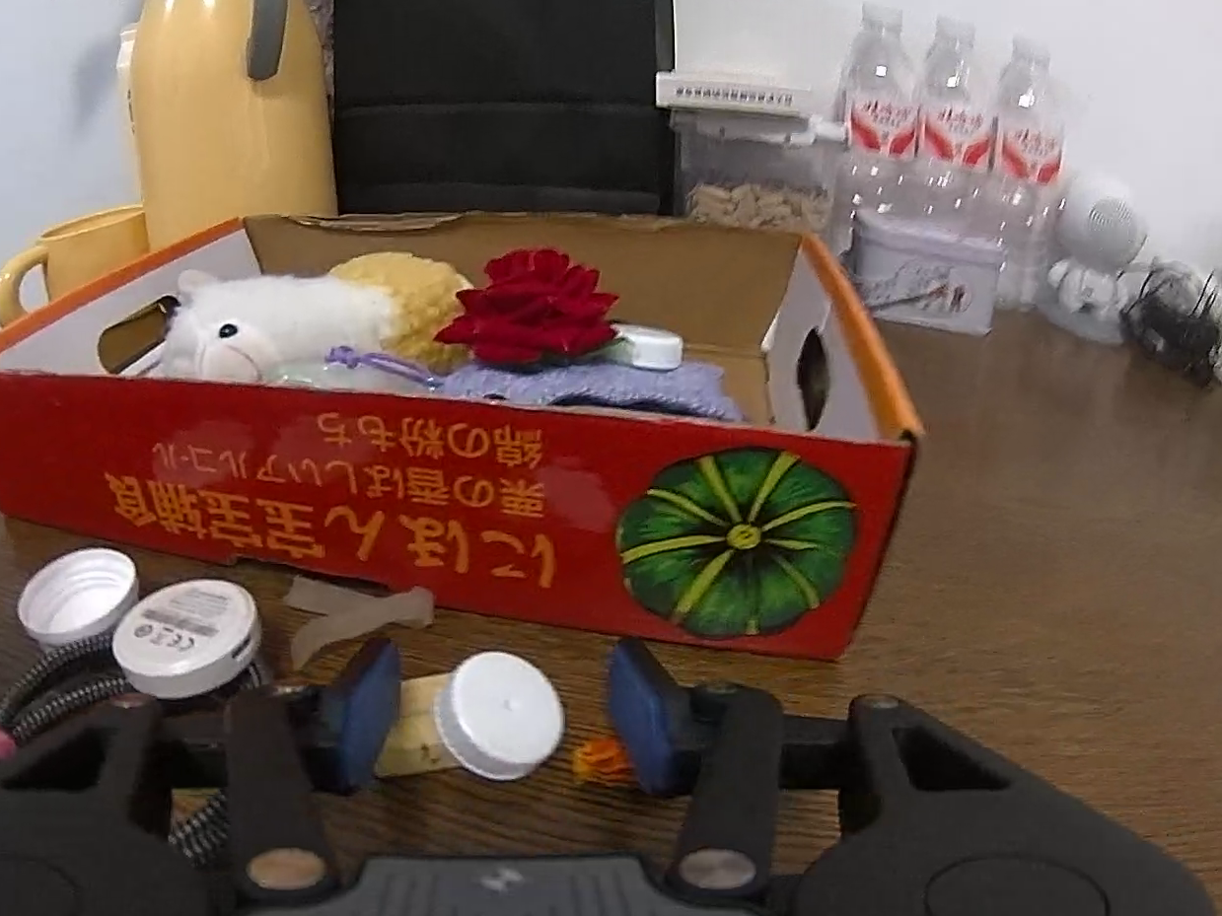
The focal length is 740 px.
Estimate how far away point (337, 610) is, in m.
0.208
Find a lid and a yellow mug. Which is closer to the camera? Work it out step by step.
Lid: pixel (495, 715), depth ≈ 15.9 cm
Yellow mug: pixel (73, 251), depth ≈ 44.0 cm
Depths: 15.9 < 44.0
Answer: lid
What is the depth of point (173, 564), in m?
0.233
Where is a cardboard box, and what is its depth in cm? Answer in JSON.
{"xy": [748, 536], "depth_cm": 17.0}
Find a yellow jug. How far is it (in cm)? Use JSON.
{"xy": [227, 60], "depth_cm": 37.7}
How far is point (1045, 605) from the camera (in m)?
0.198
